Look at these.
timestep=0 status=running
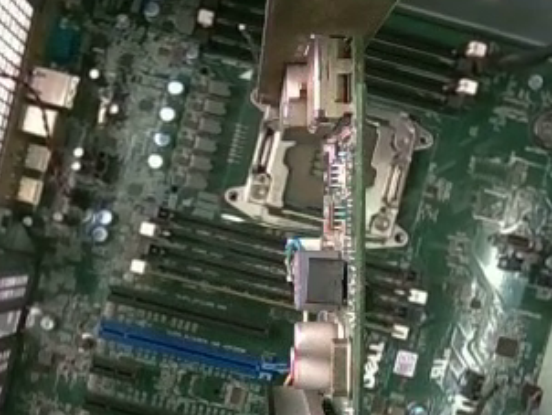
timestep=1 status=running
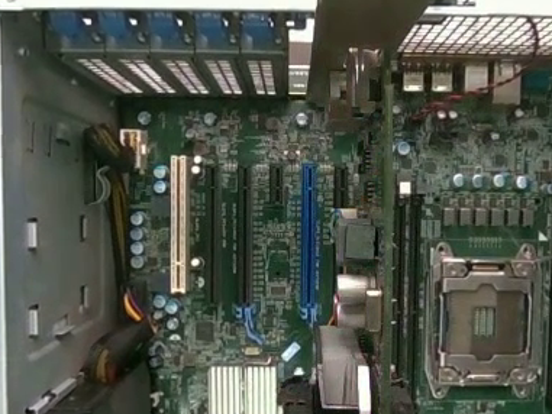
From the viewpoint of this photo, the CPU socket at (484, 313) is 35.9 centimeters away.
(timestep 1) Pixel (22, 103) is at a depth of 24.4 centimeters.
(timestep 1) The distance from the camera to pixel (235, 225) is 36.6 centimeters.
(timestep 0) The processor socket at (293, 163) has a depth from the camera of 39.4 centimeters.
